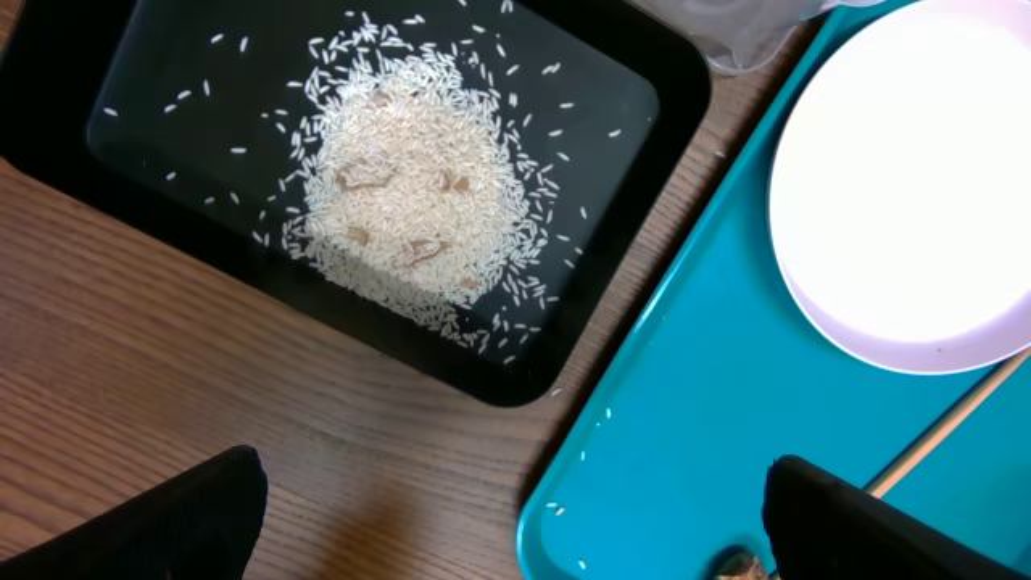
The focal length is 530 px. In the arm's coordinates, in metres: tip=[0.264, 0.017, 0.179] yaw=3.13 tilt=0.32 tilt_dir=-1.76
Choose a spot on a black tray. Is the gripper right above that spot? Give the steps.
Black tray: pixel (73, 57)
Spot straight below the gripper: (495, 306)
Gap right in the picture ≈ -0.192 m
Gap up in the picture ≈ 0.118 m
Picture right, in the arm's axes = (cos(yaw), sin(yaw)) = (cos(3.13), sin(3.13)) = (-1.000, 0.012)
Picture up, in the arm's axes = (-sin(yaw), cos(yaw)) = (-0.012, -1.000)
Move = gap right × picture right + gap up × picture up = -0.192 × (-1.000, 0.012) + 0.118 × (-0.012, -1.000) = (0.191, -0.120) m
Target = tip + move = (0.264, 0.017) + (0.191, -0.120) = (0.455, -0.103) m
Length of the move = √(0.191² + (-0.120)²) = 0.226 m
Lined up (within 0.02 m)? 0.226 ≥ 0.02, so no
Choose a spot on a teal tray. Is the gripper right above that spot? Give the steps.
Teal tray: pixel (728, 392)
Spot straight below the gripper: (495, 306)
Gap right in the picture ≈ 0.131 m
Gap up in the picture ≈ -0.047 m
Picture right, in the arm's axes = (cos(yaw), sin(yaw)) = (cos(3.13), sin(3.13)) = (-1.000, 0.012)
Picture up, in the arm's axes = (-sin(yaw), cos(yaw)) = (-0.012, -1.000)
Move = gap right × picture right + gap up × picture up = 0.131 × (-1.000, 0.012) + (-0.047) × (-0.012, -1.000) = (-0.130, 0.049) m
Target = tip + move = (0.264, 0.017) + (-0.130, 0.049) = (0.134, 0.066) m
Length of the move = √((-0.130)² + 0.049²) = 0.139 m
Lined up (within 0.02 m)? 0.139 ≥ 0.02, so no
